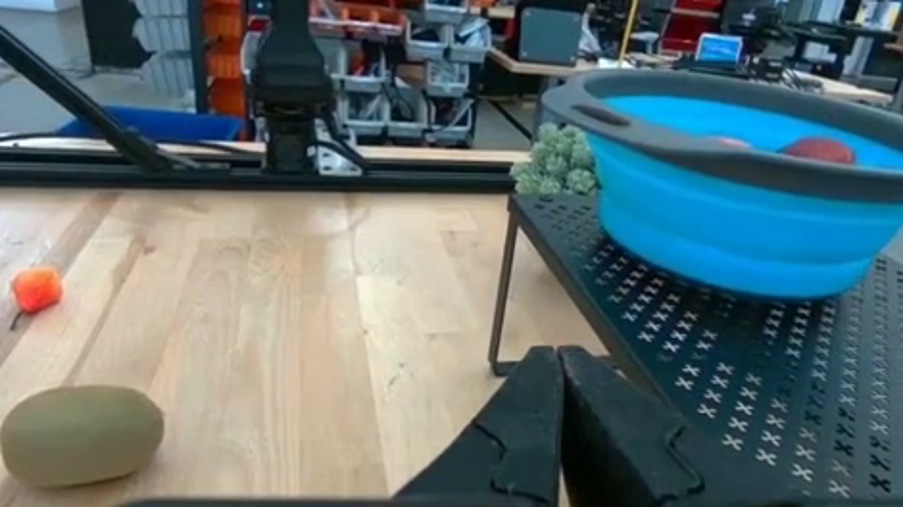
> Suppose a toy car drives from the large red-orange fruit located at <821, 144> straight to the photo's right side. Does it have to cross the middle of the photo?
no
> After a 180-degree roll of the camera about its lens axis, is the olive-tan oval fruit located at <81, 433> pictured to the left or right of the large red-orange fruit located at <821, 144>?
right
> A scan reads the image's pixels row by row starting from the bottom. Which does it reach first, the large red-orange fruit located at <821, 144> or the olive-tan oval fruit located at <81, 433>?
the olive-tan oval fruit
> Using the usual image convention with the origin at the top-left corner, which has a greater row index: the olive-tan oval fruit located at <81, 433> or the large red-orange fruit located at <821, 144>?
the olive-tan oval fruit
